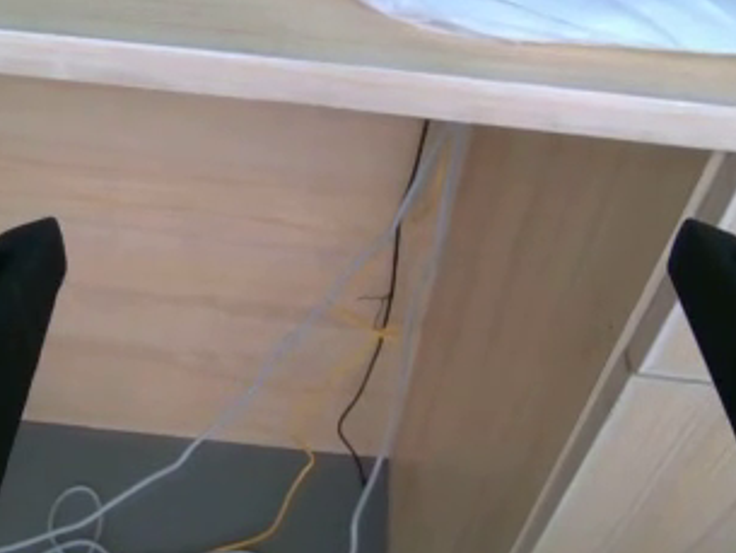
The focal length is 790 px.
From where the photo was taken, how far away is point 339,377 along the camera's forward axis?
1.141 meters

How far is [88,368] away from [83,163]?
38.0 centimetres

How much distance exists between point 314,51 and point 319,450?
1041mm

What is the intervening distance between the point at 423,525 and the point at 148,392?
0.503 m

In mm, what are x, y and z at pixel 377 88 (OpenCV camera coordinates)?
(3, -67, 280)

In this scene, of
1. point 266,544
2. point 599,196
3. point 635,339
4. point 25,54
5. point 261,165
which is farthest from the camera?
point 266,544

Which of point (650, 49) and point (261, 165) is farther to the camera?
point (261, 165)

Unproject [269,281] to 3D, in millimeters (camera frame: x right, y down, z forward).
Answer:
(-130, 6, 1027)

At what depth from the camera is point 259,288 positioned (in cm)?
103.5

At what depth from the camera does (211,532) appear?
45.95 inches

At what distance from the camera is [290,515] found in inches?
46.80

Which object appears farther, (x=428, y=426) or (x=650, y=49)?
(x=428, y=426)

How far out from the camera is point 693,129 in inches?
11.17

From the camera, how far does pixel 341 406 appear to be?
118.2cm

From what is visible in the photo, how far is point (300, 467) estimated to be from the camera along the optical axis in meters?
1.241

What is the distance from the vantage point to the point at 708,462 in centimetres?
43.3

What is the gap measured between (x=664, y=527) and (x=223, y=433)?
2.897ft

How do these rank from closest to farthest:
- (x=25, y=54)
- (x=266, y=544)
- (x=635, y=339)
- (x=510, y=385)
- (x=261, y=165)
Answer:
(x=25, y=54)
(x=635, y=339)
(x=510, y=385)
(x=261, y=165)
(x=266, y=544)

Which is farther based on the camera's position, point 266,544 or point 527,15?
point 266,544

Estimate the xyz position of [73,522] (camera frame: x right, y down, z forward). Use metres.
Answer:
(-0.443, 0.369, 1.163)

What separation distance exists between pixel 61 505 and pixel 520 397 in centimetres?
87.8

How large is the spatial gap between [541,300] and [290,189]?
452 mm

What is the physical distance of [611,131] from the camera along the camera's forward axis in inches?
11.27
